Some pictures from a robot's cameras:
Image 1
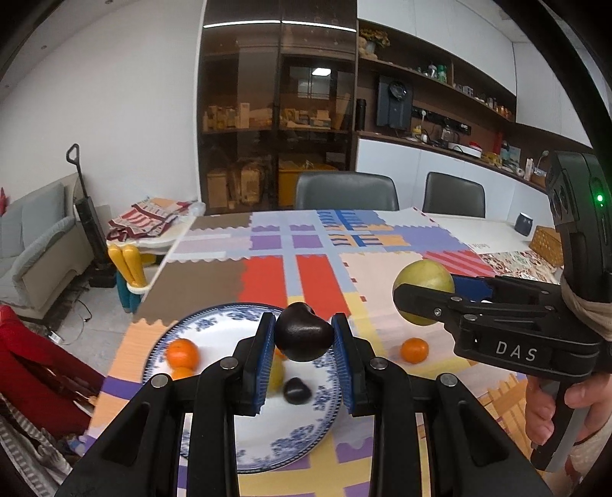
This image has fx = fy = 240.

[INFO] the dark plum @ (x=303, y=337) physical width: 2.8 centimetres
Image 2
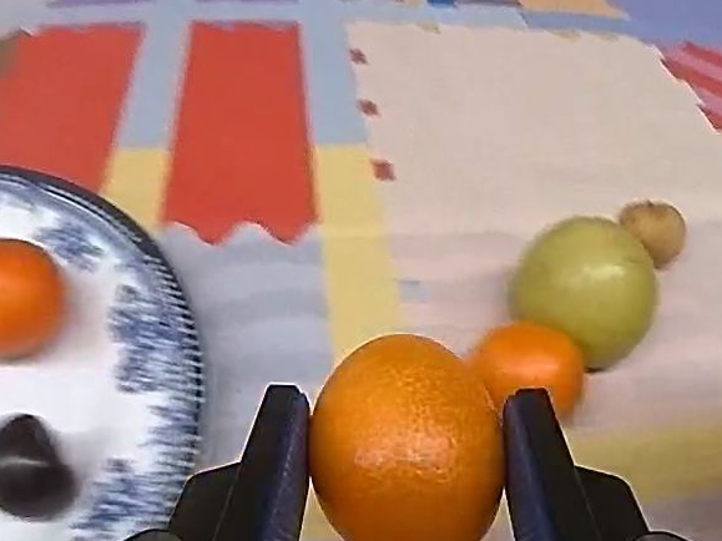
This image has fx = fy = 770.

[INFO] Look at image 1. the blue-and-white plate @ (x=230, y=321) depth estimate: 28.6 centimetres
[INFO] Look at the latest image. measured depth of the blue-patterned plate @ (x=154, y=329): 22.5 centimetres
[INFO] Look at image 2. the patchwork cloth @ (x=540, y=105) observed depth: 37.8 centimetres
